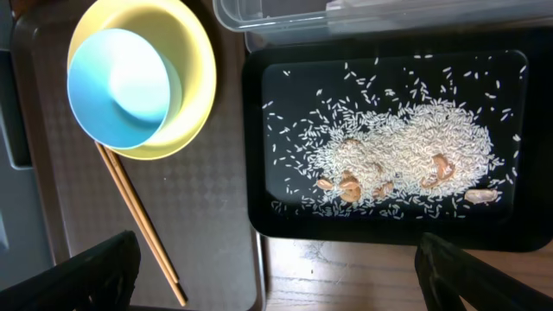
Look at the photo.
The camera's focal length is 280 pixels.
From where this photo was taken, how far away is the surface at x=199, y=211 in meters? 0.342
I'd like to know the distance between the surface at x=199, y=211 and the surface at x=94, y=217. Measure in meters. 0.156
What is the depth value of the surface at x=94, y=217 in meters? 0.376
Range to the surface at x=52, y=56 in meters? 0.348
